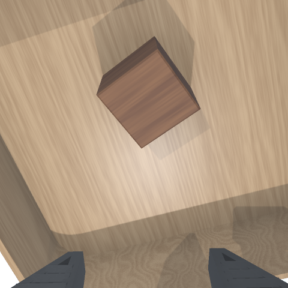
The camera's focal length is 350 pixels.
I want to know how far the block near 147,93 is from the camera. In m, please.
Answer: 0.244 meters, roughly.
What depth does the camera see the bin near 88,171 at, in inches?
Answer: 13.1 inches.
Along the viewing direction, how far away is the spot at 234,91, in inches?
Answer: 11.8 inches, roughly.
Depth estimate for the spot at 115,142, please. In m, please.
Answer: 0.320 meters from the camera.
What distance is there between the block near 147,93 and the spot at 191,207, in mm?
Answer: It comes to 155 millimeters.
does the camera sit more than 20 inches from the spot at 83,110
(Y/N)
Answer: N
